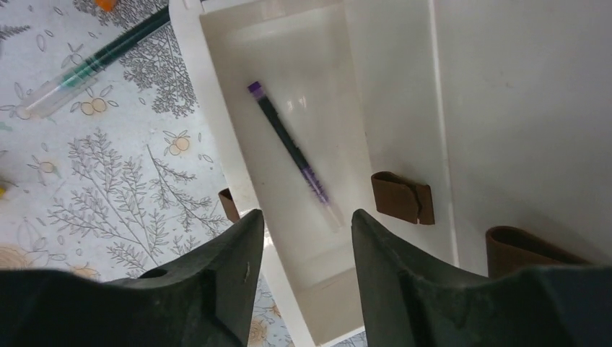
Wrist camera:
Estimate the camera's range to the spot at <525, 100>. Answer: 84 mm
From this vantage point, how far off is the spot at <426, 205>? Answer: 144 mm
Report the depth value at the spot at <281, 150>. Answer: 262 mm
Is the spot at <418, 175> less than 200 mm out from the lens? True or false? Answer: true
Does the spot at <479, 16> appear closer to the camera than the spot at <317, 165> in this picture? True or false? Answer: true
how far away is the spot at <509, 126> from the camera in this shot Answer: 91 mm
How far from the spot at <509, 126> is the spot at <418, 175>? Answer: 57 mm
The spot at <281, 150> is how far from the spot at <479, 16>? Answer: 189 mm
